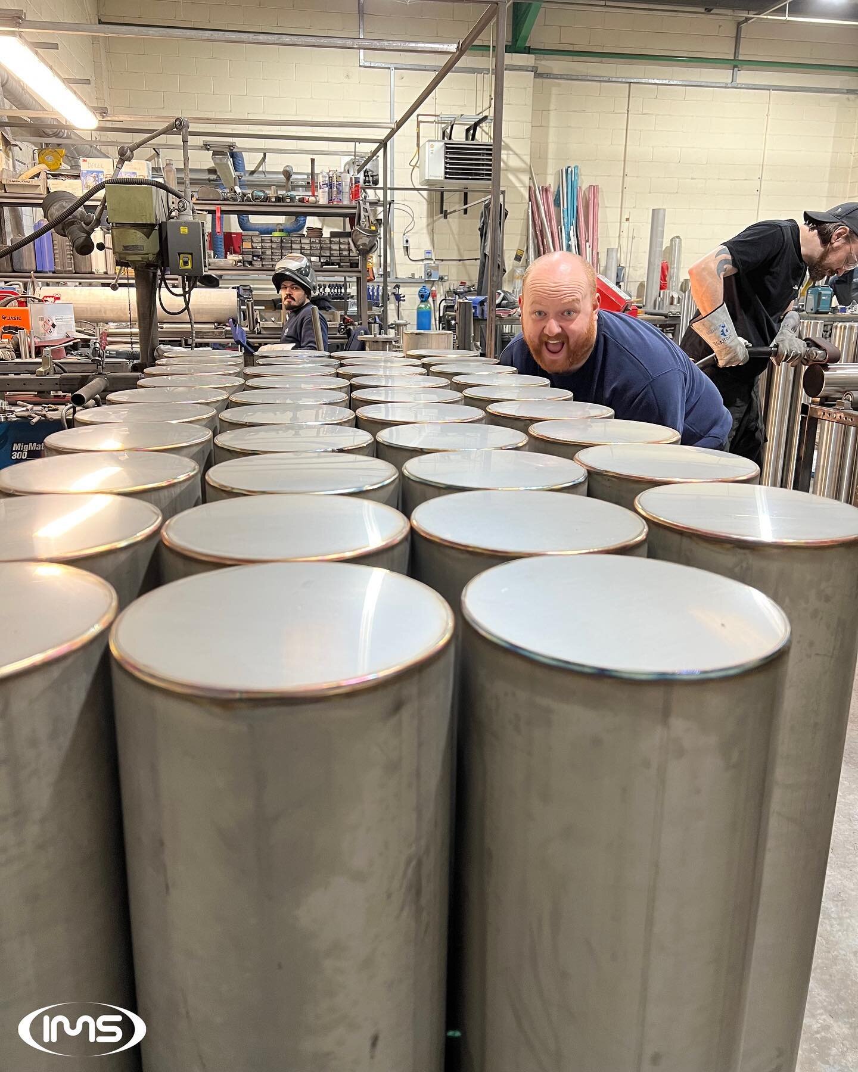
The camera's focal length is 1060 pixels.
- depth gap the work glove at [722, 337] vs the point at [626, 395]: 0.9 m
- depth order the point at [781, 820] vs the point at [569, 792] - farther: The point at [781, 820]
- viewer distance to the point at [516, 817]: 1.3 m
